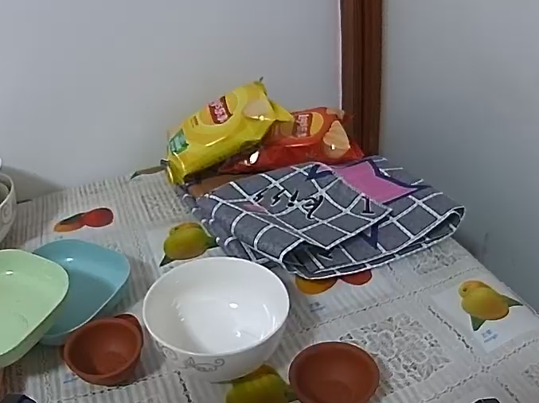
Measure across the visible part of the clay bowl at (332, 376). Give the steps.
Actual span ≈ 7.2 cm
Edge pixels: (289, 379), (378, 379)
Span in pixels = 378 - 289 = 89 px
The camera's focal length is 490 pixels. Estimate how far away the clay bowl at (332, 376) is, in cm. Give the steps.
Distance from the camera = focal length · actual span / span in pixels = 490 · 7.2 / 89 = 39.6 cm
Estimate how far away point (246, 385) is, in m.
0.408
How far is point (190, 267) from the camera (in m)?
0.450
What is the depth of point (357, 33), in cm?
75.5
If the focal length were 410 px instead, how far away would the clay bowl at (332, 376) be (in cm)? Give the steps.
Distance from the camera = focal length · actual span / span in pixels = 410 · 7.2 / 89 = 33.2 cm
